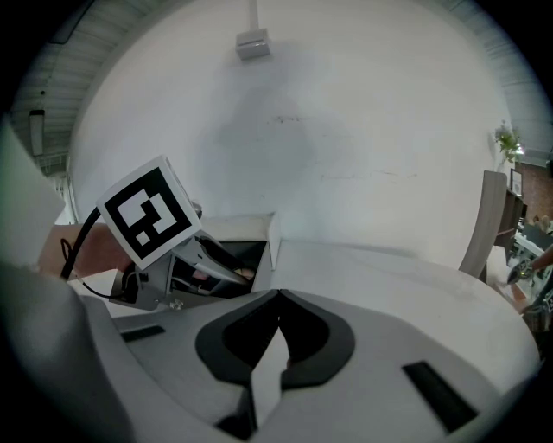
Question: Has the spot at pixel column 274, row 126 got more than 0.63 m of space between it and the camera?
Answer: no

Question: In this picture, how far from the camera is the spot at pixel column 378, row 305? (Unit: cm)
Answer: Somewhere near 14.3 cm.

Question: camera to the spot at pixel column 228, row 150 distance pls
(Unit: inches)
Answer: Its depth is about 12.1 in.

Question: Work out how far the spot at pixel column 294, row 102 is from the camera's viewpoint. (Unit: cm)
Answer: The camera is 24.9 cm from the spot at pixel column 294, row 102.

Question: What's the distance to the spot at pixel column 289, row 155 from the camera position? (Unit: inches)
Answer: Depth: 11.6 in.

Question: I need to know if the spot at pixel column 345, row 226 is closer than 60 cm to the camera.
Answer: yes

